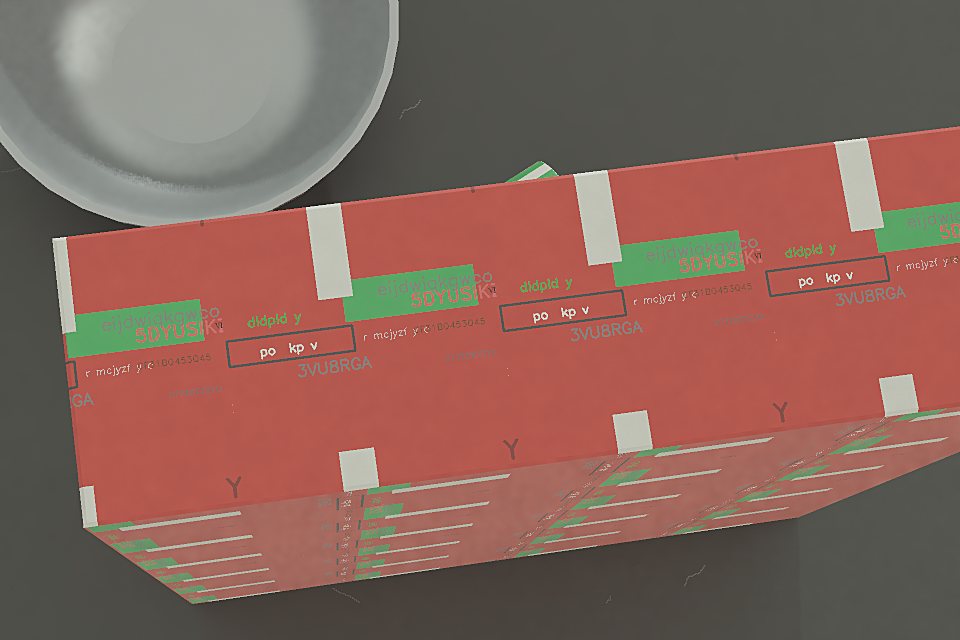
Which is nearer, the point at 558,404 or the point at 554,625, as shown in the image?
the point at 558,404

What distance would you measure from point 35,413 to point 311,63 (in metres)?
0.151

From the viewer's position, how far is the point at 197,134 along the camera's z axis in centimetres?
66.4

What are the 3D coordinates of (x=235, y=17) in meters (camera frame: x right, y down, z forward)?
(-0.085, -0.105, 0.673)

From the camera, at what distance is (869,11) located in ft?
2.278

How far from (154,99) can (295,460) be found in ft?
1.061

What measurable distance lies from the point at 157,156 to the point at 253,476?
313 millimetres

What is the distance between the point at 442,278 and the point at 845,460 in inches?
5.29

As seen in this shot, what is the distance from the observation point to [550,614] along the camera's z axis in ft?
2.115

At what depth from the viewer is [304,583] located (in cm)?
61.7

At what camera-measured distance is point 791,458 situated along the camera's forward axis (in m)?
0.437

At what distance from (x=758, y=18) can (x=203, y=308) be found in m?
0.368

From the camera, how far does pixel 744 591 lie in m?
0.651

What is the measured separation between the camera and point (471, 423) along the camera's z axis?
371 millimetres

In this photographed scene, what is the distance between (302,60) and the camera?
0.669 metres

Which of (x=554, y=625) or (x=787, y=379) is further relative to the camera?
(x=554, y=625)

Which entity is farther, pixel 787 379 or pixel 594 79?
pixel 594 79

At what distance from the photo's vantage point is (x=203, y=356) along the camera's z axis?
0.370 m

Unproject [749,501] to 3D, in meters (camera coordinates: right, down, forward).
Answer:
(0.076, 0.051, 0.549)

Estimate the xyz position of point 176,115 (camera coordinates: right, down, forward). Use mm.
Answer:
(-104, -70, 664)

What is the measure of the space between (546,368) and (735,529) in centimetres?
29.6
